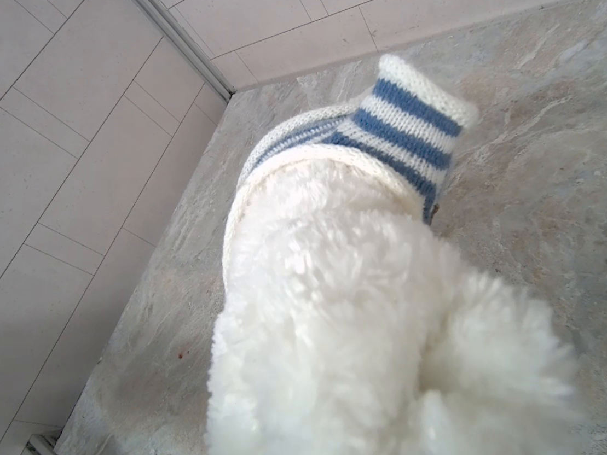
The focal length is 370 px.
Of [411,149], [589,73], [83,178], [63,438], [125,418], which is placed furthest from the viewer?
[83,178]

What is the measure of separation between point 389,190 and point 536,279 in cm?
26.9

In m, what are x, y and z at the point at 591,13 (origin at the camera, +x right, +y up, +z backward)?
(0.356, 0.247, -0.427)

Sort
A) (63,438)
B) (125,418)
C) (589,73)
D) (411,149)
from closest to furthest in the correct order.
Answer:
(411,149) → (589,73) → (125,418) → (63,438)

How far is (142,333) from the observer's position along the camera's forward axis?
621 millimetres

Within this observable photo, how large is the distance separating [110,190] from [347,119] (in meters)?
0.689

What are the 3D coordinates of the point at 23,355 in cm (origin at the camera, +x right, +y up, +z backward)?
(-45.5, -19.4, -64.0)

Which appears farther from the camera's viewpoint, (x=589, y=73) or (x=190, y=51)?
(x=190, y=51)

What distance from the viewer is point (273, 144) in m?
0.186

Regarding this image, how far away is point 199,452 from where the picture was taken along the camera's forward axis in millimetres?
450

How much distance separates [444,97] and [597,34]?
0.421m

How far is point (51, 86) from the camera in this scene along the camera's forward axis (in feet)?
2.158

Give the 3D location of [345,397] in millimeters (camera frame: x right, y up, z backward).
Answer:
(8, -28, -66)

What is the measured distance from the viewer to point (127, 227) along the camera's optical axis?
75.7 cm

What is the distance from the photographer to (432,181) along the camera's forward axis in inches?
6.14

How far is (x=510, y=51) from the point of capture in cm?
46.9

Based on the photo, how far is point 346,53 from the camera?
692mm

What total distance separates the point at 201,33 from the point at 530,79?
0.647 m

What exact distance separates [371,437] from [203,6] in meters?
0.824

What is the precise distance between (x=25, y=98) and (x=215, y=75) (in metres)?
0.369

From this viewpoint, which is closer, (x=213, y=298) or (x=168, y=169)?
(x=213, y=298)

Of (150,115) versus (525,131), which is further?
(150,115)

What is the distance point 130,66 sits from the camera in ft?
2.459
